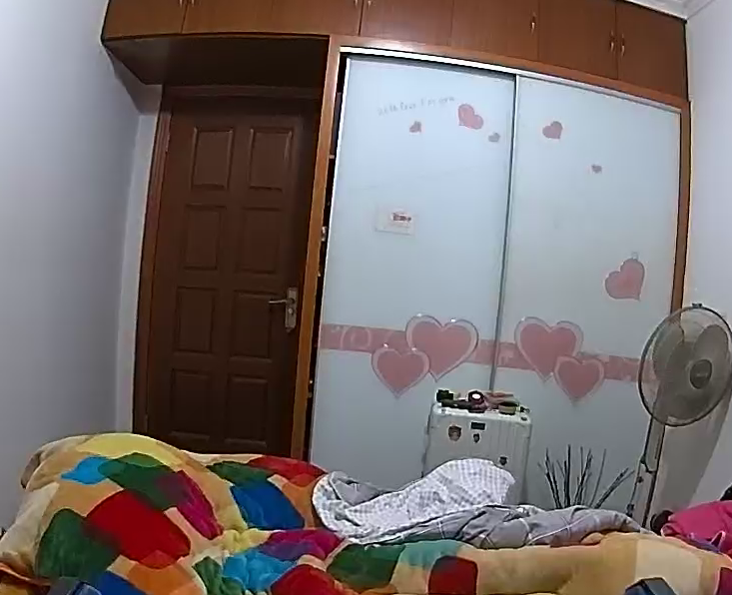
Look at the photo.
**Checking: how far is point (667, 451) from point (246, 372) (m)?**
roughly 2.04 metres

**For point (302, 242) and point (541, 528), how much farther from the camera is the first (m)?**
Close to 2.03 metres.

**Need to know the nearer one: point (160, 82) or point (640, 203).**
Point (640, 203) is closer.

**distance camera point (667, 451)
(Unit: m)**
The depth is 2.35 metres.

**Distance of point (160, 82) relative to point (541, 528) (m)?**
~2.88 metres

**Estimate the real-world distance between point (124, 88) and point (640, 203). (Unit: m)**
It's about 2.44 metres.

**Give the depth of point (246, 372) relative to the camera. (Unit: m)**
Somewhere near 3.05 metres.

